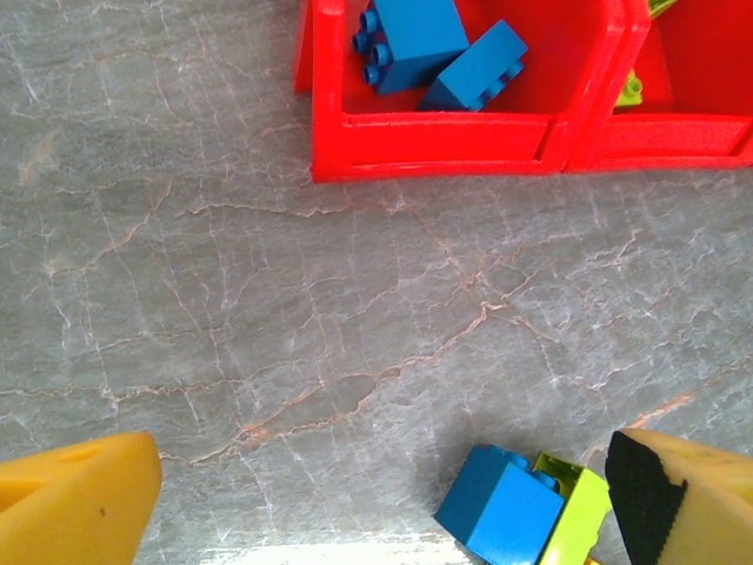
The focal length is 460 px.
Which side edge of the image is the lime-green brick at pixel x=577, y=518 close to, right or left? Answer: Right
With the picture turned half a revolution, where would the gripper lie relative to the lime-green brick at pixel x=577, y=518, left or right? Answer: Right
